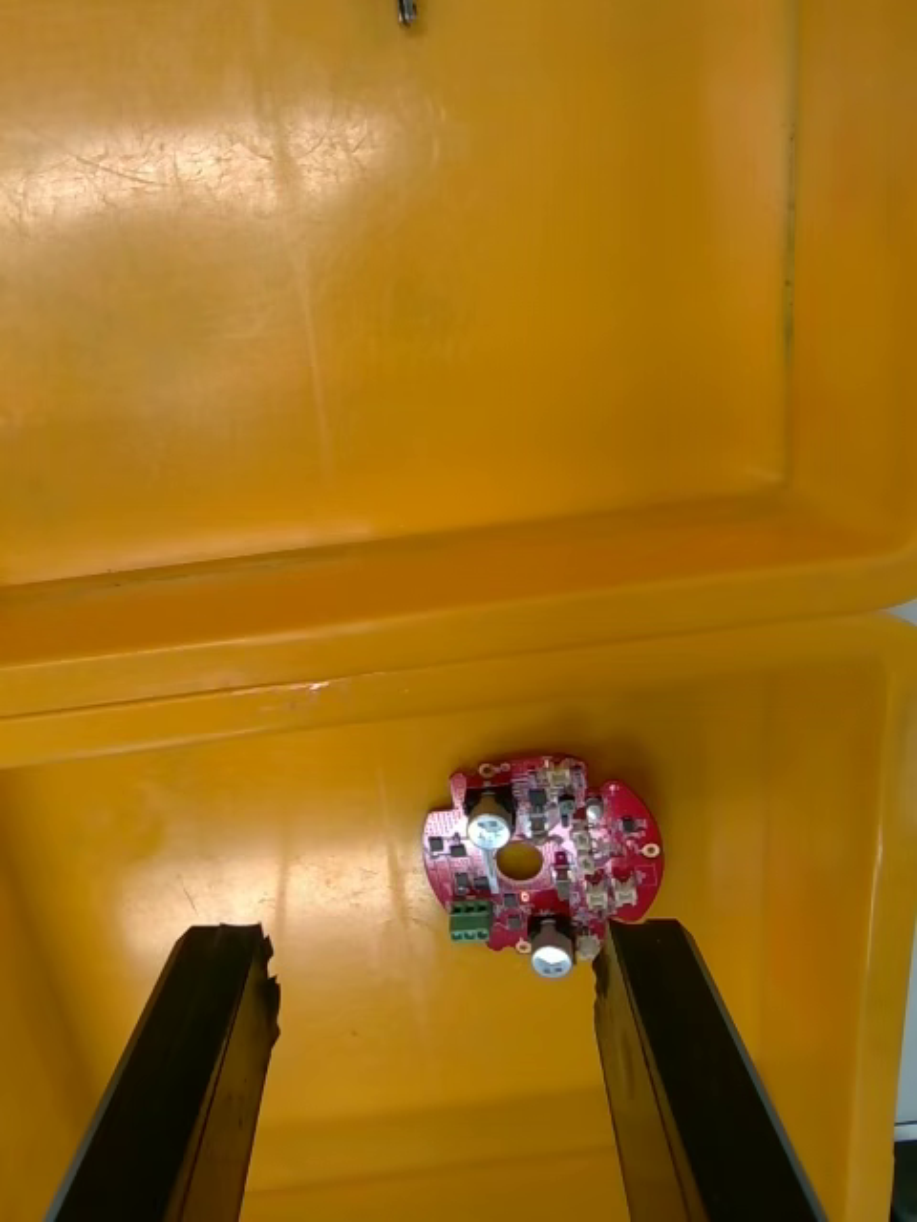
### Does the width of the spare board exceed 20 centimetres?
no

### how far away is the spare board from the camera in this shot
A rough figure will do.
I'd estimate 29 centimetres.

